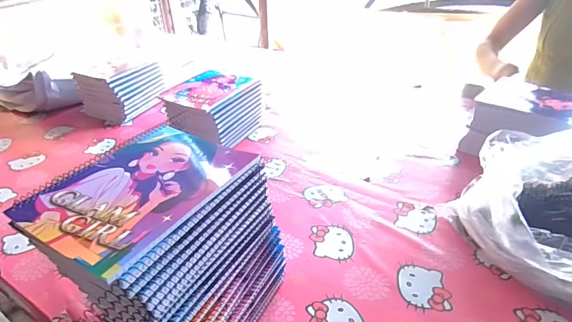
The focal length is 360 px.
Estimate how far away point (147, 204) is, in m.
0.348
